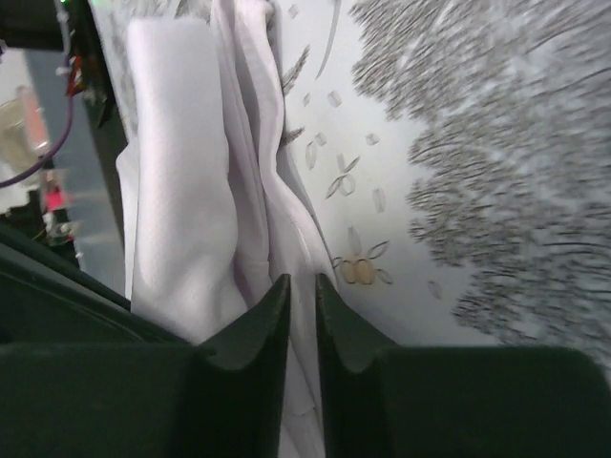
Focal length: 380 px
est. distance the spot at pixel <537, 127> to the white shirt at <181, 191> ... 4.3 inches
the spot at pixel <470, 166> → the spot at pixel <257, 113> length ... 3.6 inches
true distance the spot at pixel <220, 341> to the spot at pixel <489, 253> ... 2.8 inches
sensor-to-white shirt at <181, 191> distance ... 5.2 inches
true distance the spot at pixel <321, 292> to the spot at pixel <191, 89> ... 3.4 inches
